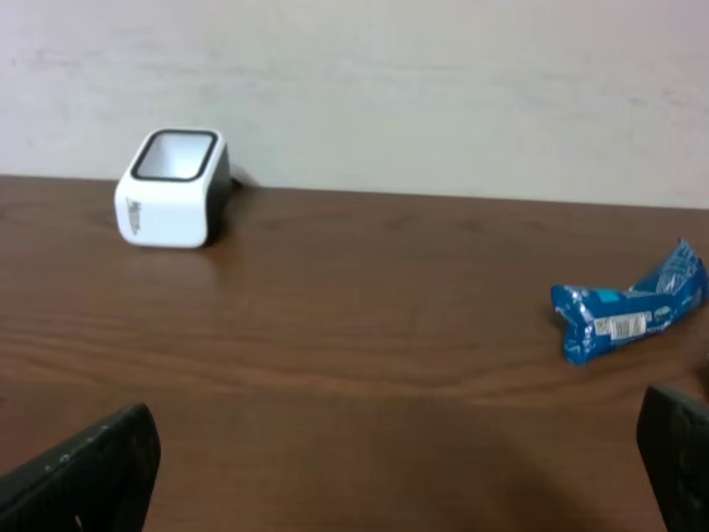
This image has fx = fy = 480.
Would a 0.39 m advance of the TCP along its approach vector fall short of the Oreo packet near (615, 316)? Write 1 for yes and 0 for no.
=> 0
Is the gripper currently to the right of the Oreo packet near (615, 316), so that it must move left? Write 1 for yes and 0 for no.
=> 0
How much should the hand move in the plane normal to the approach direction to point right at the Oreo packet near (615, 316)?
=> 0.171 m to the right and 0.115 m down
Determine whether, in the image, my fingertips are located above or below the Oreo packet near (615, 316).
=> below
